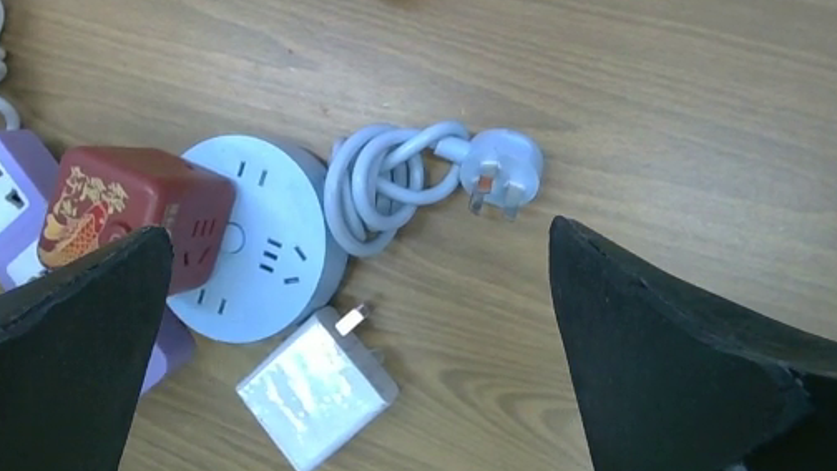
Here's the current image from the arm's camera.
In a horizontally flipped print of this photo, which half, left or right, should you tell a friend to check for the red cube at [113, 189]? right
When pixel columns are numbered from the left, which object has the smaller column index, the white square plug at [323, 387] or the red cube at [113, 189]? the red cube
